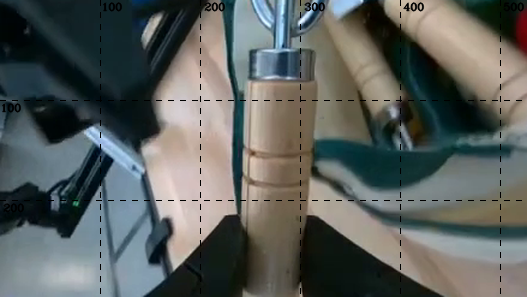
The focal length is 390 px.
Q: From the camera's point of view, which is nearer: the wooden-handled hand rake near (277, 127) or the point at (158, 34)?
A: the wooden-handled hand rake near (277, 127)
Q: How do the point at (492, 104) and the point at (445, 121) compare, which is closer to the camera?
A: the point at (492, 104)
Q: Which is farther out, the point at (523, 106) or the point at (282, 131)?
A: the point at (523, 106)
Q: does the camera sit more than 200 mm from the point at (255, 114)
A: no
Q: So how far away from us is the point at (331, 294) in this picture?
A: about 74 mm
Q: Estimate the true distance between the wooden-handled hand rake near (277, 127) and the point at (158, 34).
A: about 531 mm
